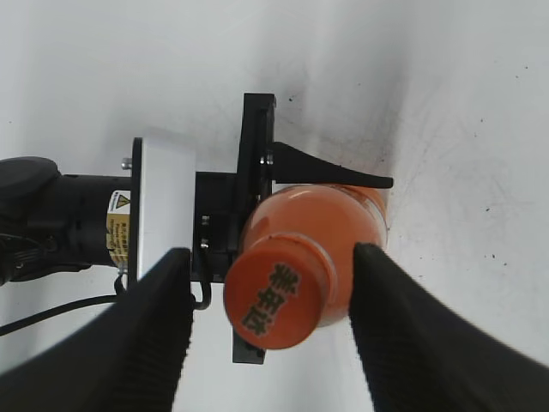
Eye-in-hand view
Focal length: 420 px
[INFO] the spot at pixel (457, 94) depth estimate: 32.0 centimeters.
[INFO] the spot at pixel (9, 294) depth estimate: 44.0 centimeters.
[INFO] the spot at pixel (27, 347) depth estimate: 44.0 centimeters.
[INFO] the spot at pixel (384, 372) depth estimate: 9.3 centimeters.
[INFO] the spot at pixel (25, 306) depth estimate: 43.6 centimeters.
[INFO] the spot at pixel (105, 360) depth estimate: 6.8 centimeters.
